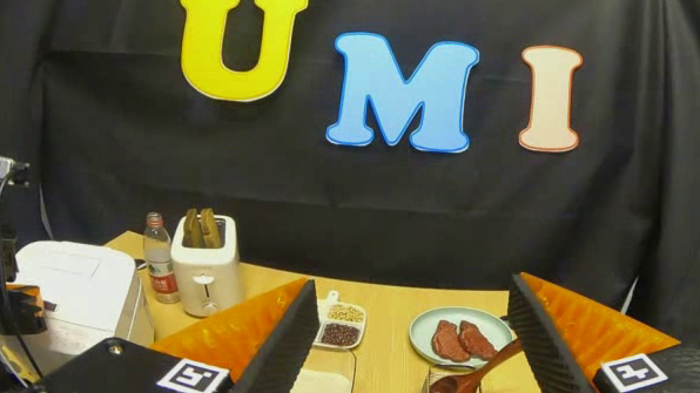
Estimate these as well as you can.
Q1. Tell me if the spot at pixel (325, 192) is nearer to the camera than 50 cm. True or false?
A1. false

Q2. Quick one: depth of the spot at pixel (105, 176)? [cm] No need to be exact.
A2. 91 cm

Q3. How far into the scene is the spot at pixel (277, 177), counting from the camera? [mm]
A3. 904 mm

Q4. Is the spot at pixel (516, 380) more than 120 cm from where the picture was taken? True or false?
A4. false

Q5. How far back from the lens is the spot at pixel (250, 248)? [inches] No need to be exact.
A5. 38 in

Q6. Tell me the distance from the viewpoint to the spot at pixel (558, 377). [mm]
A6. 87 mm

